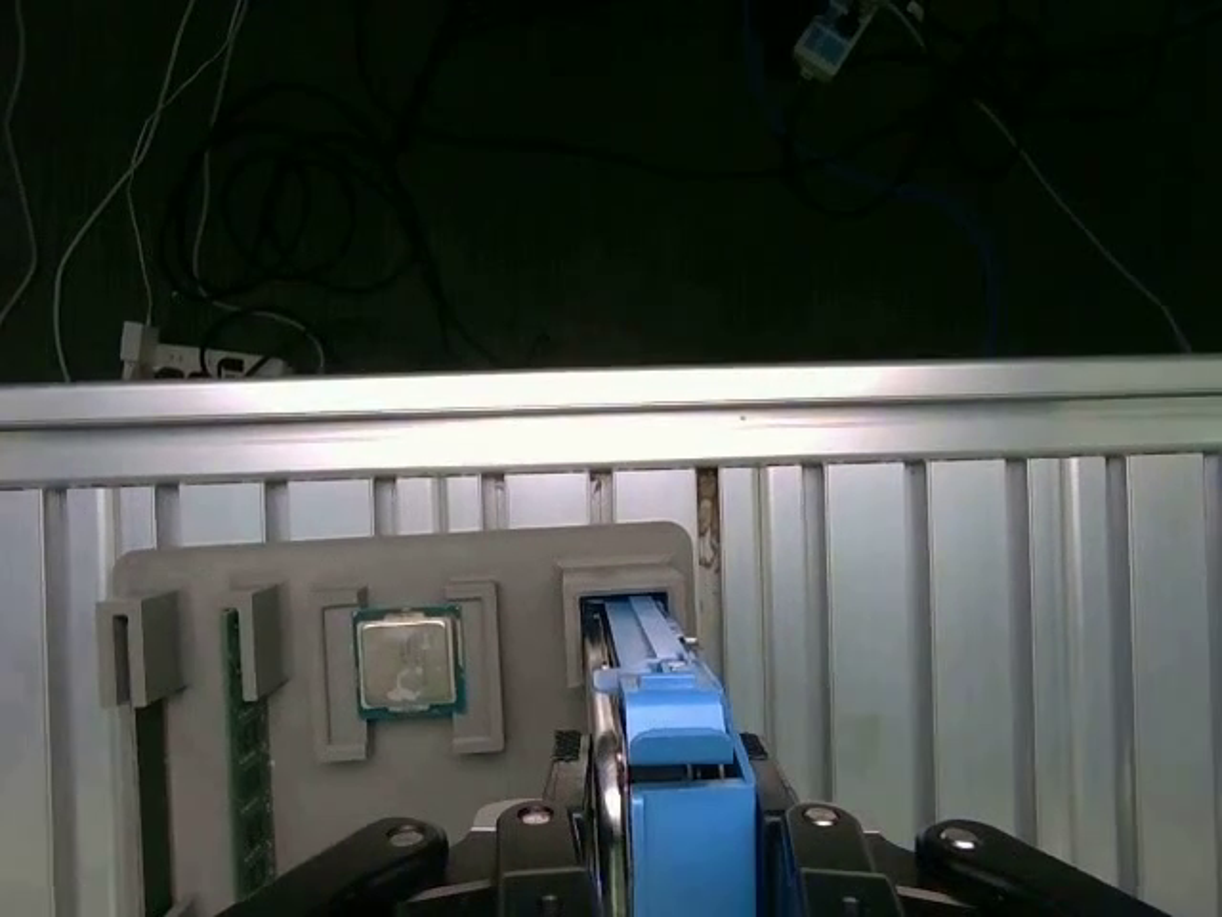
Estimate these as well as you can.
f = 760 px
Query: Estimate depth: the processor chip.
Result: 257 millimetres
Query: How wide is the processor chip, for grasping purposes?
Result: 35 millimetres
